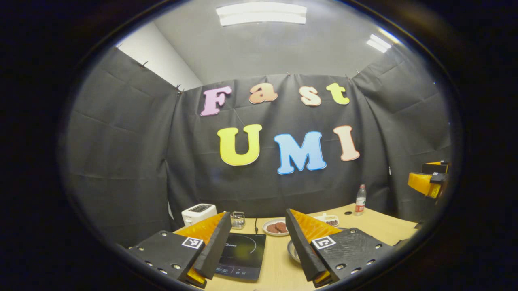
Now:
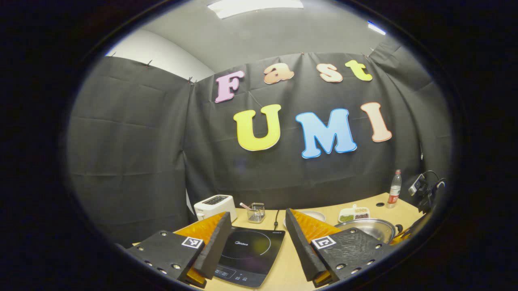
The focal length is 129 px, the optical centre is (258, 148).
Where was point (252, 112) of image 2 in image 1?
[235, 130]
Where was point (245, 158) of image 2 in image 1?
[226, 171]
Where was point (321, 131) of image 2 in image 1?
[296, 151]
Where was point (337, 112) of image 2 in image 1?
[311, 134]
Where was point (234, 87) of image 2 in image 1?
[221, 103]
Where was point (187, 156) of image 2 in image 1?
[169, 165]
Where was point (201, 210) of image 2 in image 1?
[189, 217]
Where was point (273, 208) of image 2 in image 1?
[252, 217]
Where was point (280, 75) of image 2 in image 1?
[265, 96]
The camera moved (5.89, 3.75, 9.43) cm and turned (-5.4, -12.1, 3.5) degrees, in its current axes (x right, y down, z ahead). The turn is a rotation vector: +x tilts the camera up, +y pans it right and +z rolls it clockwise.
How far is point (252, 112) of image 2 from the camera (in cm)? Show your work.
Match in image 1: (235, 130)
Lens distortion: too large to triangulate
Estimated depth ≈ 87.8 cm
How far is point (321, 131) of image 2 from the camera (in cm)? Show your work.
Match in image 1: (296, 151)
Lens distortion: too large to triangulate
Estimated depth ≈ 74.5 cm
